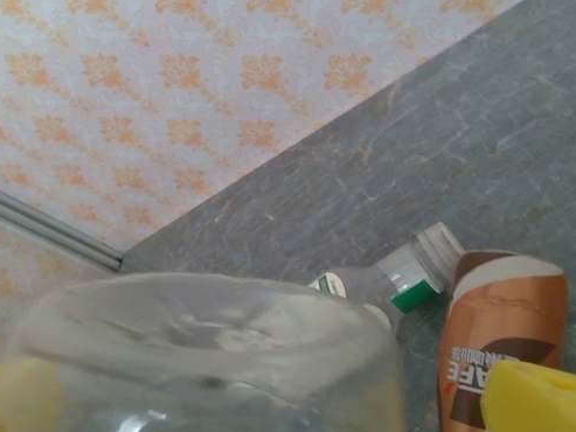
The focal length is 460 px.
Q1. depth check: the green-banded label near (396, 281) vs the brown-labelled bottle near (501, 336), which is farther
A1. the green-banded label

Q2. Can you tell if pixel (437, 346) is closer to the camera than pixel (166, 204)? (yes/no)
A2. Yes

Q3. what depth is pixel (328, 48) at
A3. That's 0.481m.

